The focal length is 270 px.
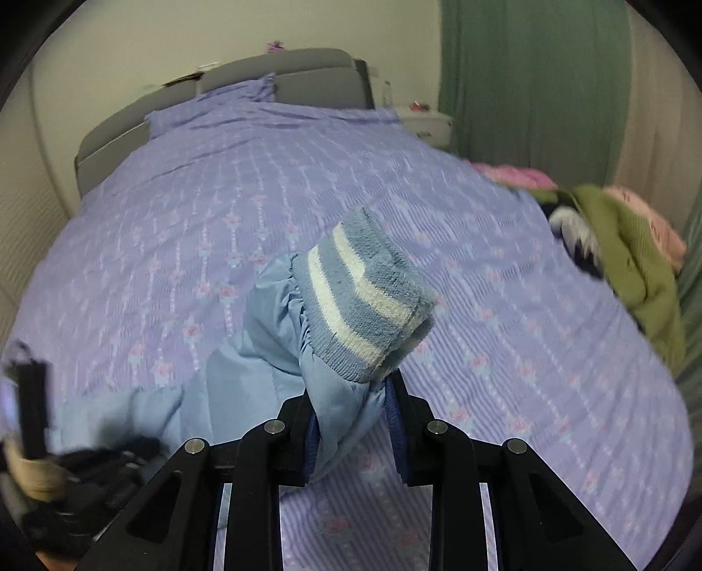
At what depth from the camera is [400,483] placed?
8.07 inches

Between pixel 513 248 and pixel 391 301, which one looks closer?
pixel 391 301

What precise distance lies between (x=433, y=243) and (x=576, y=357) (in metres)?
0.279

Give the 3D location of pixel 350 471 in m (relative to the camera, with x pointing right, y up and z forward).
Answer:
(-0.004, -0.157, 0.215)

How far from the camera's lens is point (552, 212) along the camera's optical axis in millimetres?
491

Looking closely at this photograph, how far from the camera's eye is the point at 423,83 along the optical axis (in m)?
1.483

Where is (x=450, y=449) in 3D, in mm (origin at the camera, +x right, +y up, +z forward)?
(26, -41, 63)

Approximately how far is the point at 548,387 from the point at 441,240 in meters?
0.272

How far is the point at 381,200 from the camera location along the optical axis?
0.480 metres

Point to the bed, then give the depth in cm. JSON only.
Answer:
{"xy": [220, 198], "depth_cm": 50.6}

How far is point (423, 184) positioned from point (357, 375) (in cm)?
53.5

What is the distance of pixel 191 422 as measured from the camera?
0.563 ft

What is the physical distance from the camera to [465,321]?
12.37 inches

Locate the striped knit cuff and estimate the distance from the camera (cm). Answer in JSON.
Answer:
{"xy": [364, 299], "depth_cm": 9.0}

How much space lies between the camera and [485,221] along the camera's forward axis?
440 millimetres

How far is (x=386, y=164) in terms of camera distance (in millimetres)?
599

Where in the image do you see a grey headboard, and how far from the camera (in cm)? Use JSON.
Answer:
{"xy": [281, 79], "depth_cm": 102.3}

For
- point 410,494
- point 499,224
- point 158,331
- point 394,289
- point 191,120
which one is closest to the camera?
point 394,289

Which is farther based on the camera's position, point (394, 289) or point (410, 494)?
point (410, 494)

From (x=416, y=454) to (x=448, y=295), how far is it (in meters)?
0.297

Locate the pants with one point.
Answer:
(281, 334)
